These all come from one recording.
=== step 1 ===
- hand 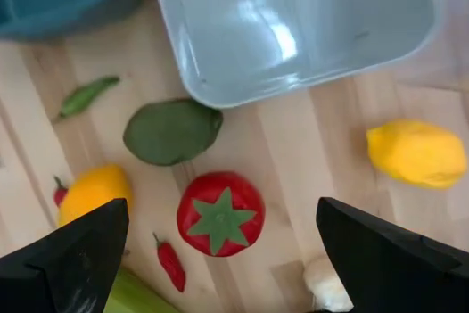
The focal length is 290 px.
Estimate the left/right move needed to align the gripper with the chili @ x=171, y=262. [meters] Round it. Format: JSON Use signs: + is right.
{"right_m": -0.03}
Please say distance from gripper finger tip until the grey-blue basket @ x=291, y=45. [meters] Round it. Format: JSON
{"value_m": 0.17}
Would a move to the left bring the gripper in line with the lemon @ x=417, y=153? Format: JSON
{"value": false}
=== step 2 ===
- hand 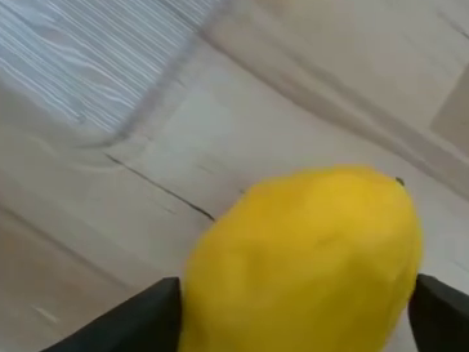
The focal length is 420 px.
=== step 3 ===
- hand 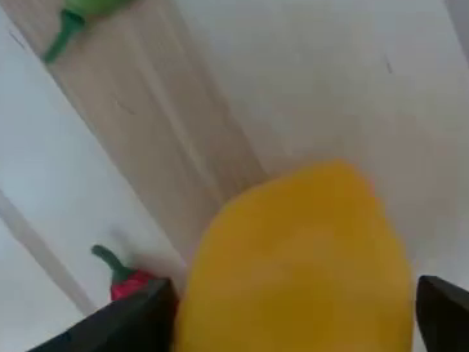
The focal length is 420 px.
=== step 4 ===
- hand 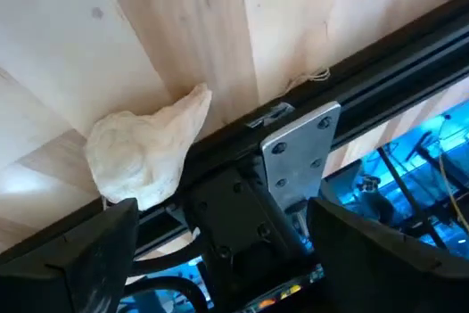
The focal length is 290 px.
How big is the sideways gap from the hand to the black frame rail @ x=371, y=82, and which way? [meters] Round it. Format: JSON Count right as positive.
{"right_m": 0.09}
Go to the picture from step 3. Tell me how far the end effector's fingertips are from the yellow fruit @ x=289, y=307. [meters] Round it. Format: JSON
{"value_m": 0.03}
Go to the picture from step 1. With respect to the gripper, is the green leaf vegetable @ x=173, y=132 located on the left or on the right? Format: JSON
{"value": "left"}
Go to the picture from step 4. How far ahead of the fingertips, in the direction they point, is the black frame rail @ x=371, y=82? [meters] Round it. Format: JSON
{"value_m": 0.07}
